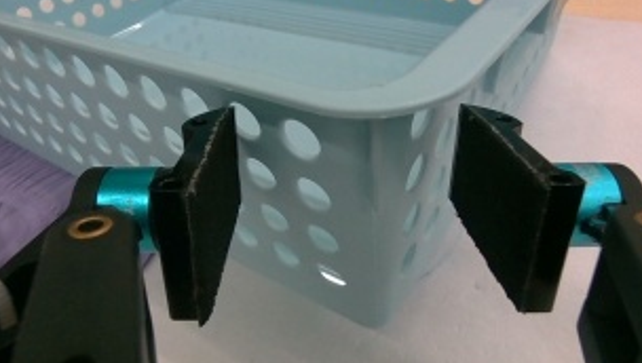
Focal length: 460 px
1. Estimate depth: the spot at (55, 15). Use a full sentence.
The camera is separated from the spot at (55, 15) by 11.1 inches.
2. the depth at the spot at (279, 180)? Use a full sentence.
The spot at (279, 180) lies at roughly 4.2 inches from the camera.
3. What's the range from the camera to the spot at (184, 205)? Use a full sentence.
The distance between the camera and the spot at (184, 205) comes out to 2.8 inches.
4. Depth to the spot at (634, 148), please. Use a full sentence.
The camera is separated from the spot at (634, 148) by 7.6 inches.
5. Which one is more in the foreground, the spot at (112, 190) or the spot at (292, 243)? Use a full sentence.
Of the spot at (112, 190) and the spot at (292, 243), the lower depth value goes to the spot at (112, 190).
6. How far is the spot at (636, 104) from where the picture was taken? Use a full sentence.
The picture puts the spot at (636, 104) at a depth of 8.2 inches.
